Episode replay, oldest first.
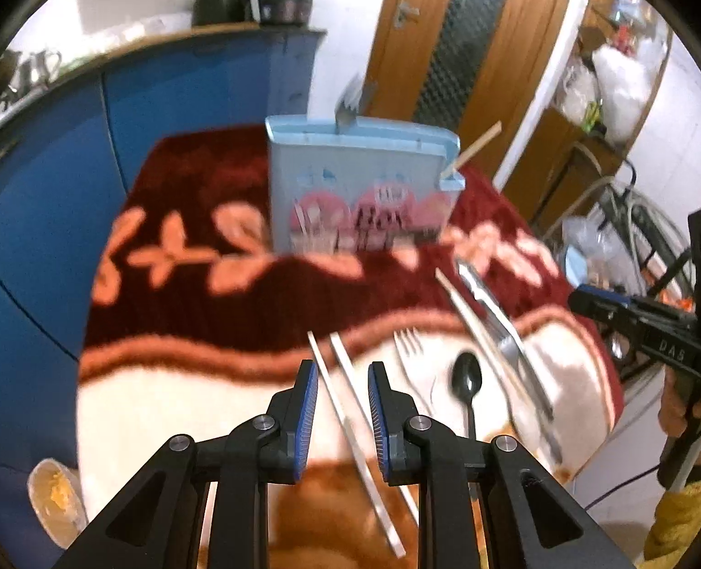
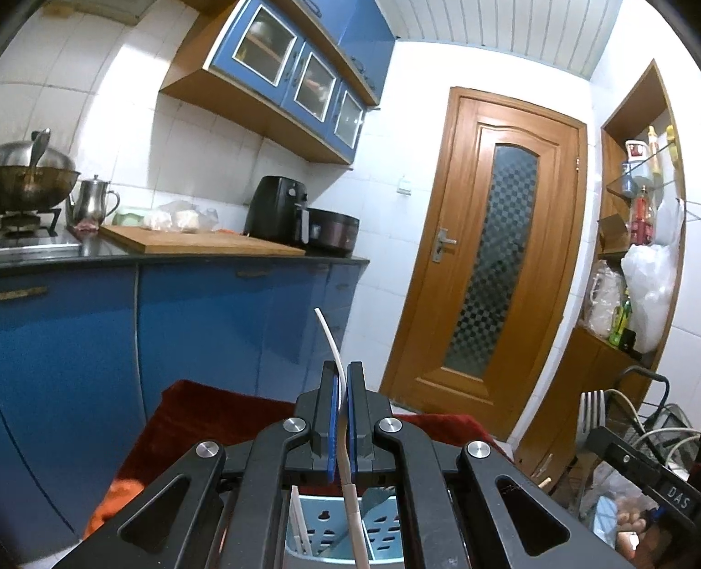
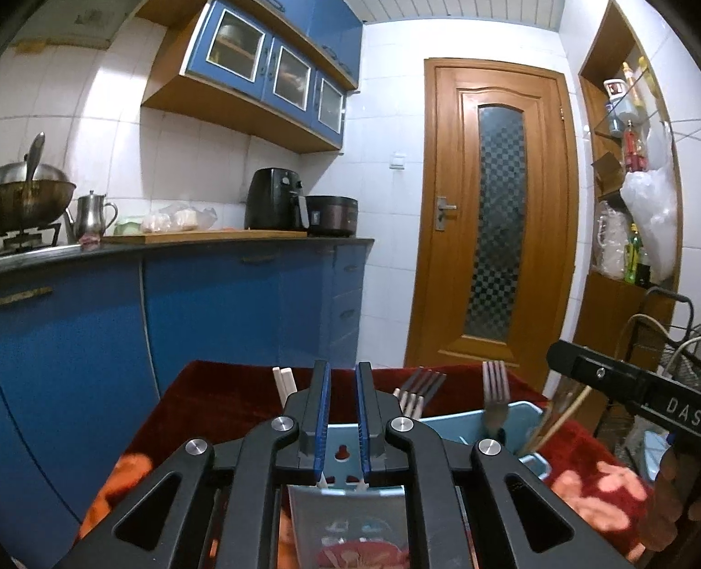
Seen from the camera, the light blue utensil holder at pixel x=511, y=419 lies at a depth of 0.183 metres.
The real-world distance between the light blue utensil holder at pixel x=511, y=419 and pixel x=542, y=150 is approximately 1.504 metres.
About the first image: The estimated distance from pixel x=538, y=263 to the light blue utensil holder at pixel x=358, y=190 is 0.279 metres.
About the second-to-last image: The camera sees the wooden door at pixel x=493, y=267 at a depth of 1.323 metres.
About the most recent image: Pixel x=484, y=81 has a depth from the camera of 1.142 metres.
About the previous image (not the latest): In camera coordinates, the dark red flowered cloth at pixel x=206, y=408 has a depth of 0.357 metres.
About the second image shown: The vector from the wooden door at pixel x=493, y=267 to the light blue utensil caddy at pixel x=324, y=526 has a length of 1.412 metres.
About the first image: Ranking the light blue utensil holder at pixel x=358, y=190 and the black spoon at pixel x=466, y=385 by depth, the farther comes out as the light blue utensil holder.
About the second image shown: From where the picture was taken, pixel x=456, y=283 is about 1.400 metres away.
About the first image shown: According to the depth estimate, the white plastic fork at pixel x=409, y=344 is 0.212 metres from the camera.
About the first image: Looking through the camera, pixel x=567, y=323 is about 0.268 metres away.
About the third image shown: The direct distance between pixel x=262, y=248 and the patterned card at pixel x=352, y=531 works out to 0.772 metres.
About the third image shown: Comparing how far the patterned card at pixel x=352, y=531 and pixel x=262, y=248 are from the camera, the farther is pixel x=262, y=248.
